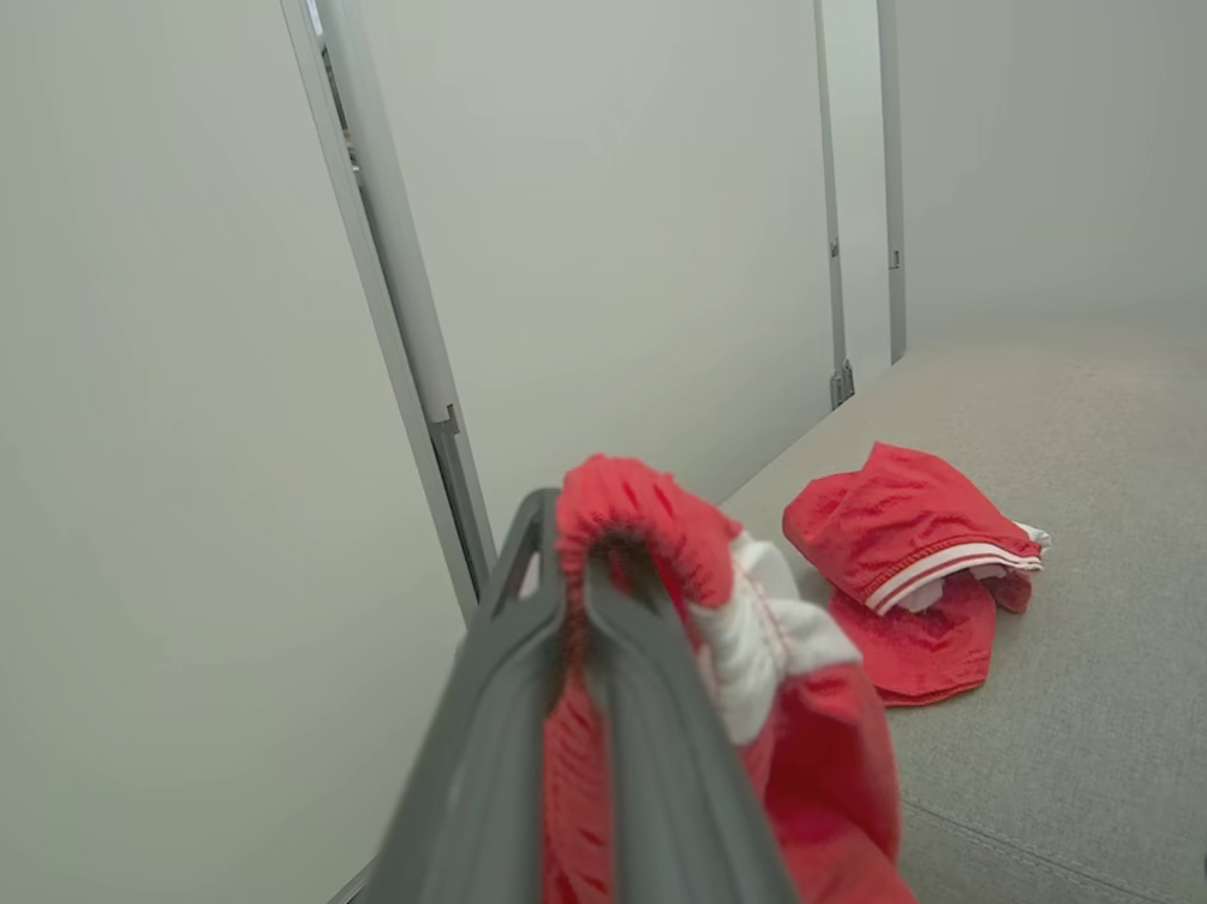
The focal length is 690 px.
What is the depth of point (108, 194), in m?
0.493
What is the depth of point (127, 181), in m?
0.501
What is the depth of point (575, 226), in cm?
85.8
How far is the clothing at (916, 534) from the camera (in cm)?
45.3
